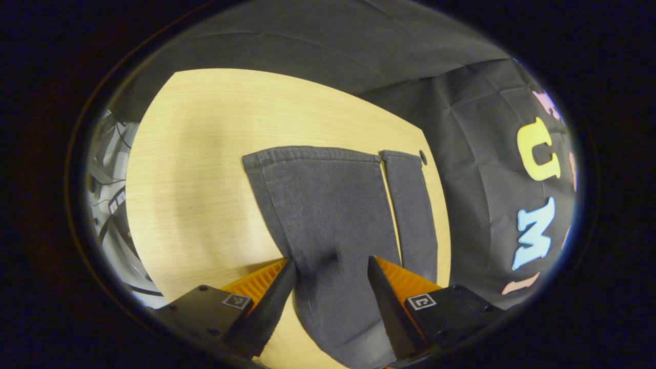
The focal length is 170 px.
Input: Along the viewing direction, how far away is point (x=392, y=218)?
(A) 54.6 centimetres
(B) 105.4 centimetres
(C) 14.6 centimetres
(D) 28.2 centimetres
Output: D
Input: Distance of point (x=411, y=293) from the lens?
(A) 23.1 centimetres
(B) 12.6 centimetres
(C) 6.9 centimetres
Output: C
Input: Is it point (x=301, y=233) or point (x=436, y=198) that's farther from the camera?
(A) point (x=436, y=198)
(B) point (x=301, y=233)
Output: A
